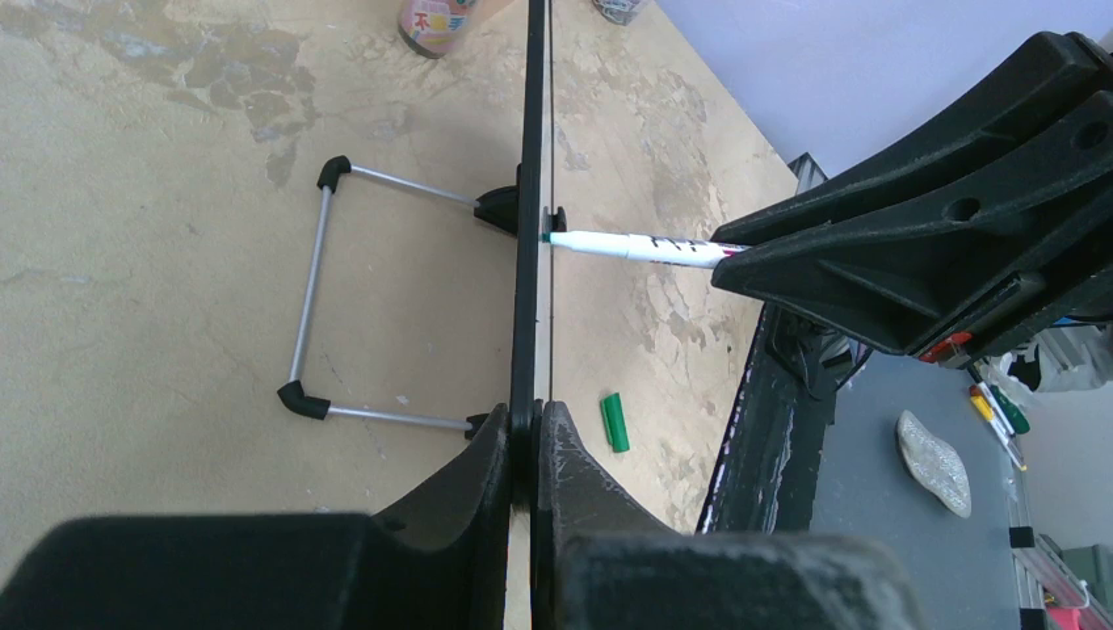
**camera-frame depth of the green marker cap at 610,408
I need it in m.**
0.401

